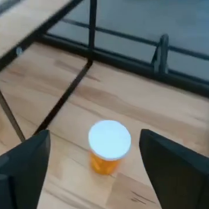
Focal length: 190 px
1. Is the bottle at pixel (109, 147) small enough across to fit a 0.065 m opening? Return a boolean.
true
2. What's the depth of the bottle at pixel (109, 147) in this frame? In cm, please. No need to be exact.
about 19 cm
